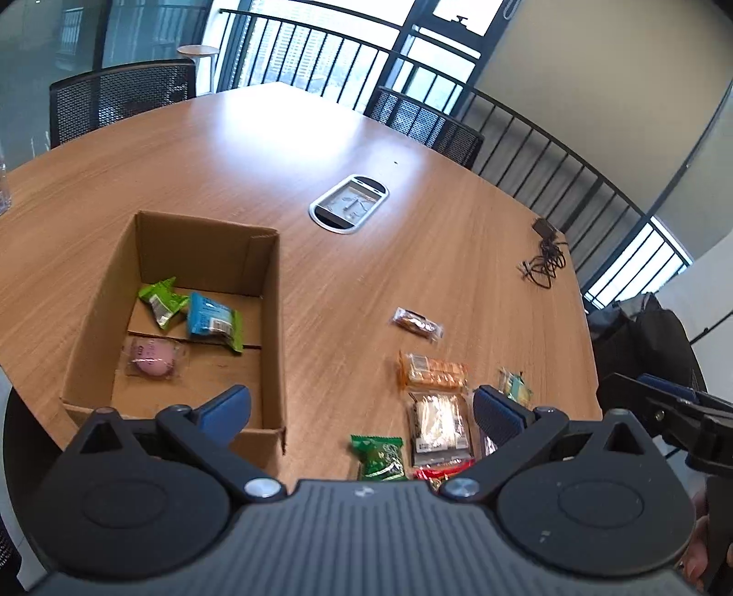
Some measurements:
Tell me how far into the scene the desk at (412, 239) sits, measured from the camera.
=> 61.3 centimetres
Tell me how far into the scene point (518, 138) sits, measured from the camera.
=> 156.0 centimetres
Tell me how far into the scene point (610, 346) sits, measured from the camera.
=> 67.4 centimetres
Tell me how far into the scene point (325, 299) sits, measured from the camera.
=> 43.7 centimetres
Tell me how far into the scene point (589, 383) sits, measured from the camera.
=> 54.0 centimetres
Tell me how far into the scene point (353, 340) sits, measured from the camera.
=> 40.9 centimetres
